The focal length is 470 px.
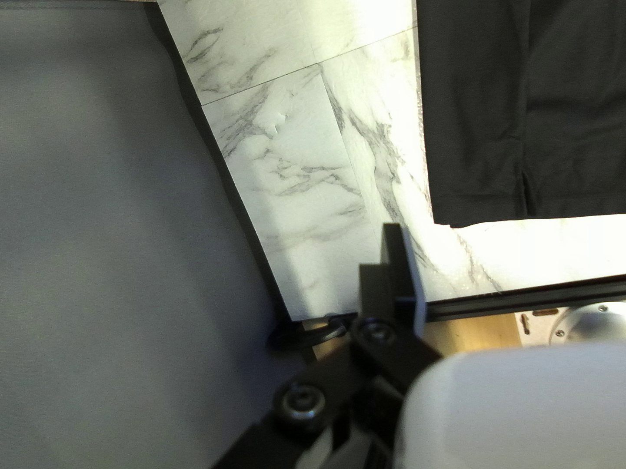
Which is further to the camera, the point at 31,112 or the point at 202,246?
the point at 202,246

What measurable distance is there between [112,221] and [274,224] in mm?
200

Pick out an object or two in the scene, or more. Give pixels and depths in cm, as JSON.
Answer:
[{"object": "shirt", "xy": [618, 104], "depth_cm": 43.0}]

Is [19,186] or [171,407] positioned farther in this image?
[171,407]

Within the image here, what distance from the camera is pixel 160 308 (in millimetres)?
508

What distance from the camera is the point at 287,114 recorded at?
21.60 inches

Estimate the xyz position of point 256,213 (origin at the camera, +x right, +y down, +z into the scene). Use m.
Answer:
(-0.072, -0.027, 0.616)

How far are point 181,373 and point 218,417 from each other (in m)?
0.079

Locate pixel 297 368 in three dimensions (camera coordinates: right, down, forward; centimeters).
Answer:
(-2.3, 20.2, 71.2)

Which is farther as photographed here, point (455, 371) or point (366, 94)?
point (366, 94)

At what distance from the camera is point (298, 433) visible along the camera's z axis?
0.092m

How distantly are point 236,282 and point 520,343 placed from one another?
1.193 ft

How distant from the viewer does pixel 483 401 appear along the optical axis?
0.234 ft

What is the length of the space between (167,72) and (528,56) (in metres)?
0.397

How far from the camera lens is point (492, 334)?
572 mm

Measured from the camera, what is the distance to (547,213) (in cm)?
48.9

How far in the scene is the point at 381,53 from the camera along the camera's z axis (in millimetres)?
487

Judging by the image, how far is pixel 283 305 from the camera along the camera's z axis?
26.17 inches
